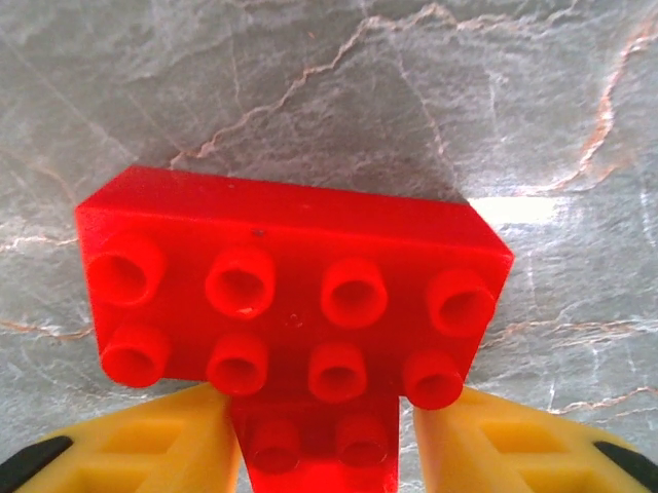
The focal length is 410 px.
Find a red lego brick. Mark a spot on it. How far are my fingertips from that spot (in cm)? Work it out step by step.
Where the fingertips would meet: pixel (329, 397), depth ~ 9.4 cm
Red lego brick: pixel (268, 290), depth ~ 5.9 cm
Forward = object depth - fingertip depth = 5.9 - 9.4 = -3.5 cm
Right of the fingertips ~ -0.9 cm
Down from the fingertips ~ -2.8 cm
Total distance = sqrt(forward**2 + right**2 + down**2) = sqrt((-3.5)**2 + (-0.9)**2 + (-2.8)**2) = 4.6 cm
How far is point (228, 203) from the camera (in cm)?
6.3
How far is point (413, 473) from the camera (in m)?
0.116
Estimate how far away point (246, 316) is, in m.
0.061
